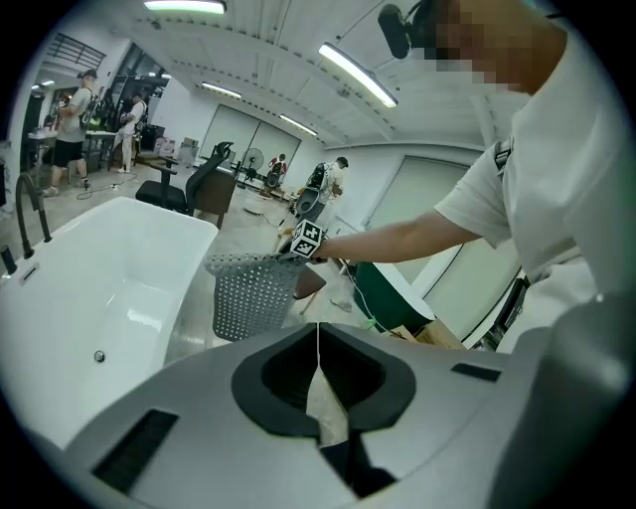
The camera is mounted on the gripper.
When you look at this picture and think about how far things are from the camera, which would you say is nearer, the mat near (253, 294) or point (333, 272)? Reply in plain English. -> The mat near (253, 294) sits closer.
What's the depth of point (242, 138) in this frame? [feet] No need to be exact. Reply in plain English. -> Roughly 14 ft.
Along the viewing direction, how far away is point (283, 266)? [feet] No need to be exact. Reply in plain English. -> Depth: 2 ft.
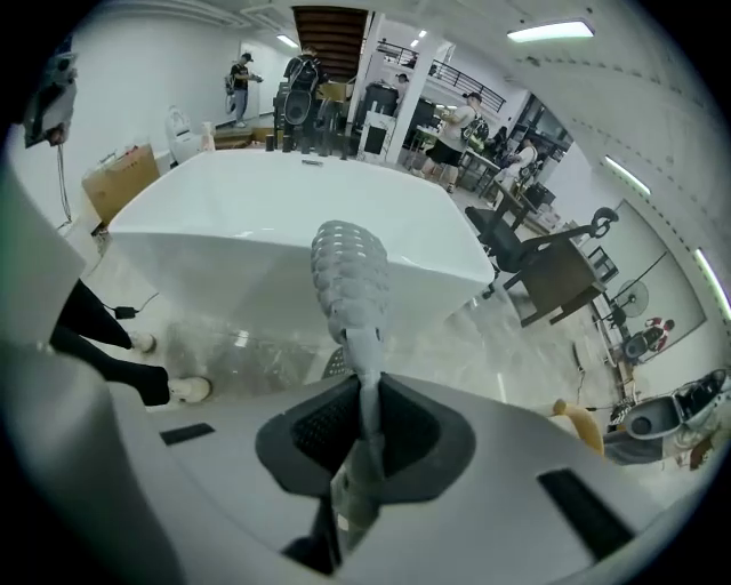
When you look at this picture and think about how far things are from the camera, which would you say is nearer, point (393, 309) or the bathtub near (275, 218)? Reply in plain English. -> Point (393, 309) sits closer.
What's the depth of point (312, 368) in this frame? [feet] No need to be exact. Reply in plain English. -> Roughly 2 ft.
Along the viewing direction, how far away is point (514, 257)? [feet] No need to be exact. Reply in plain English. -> Depth: 3 ft.
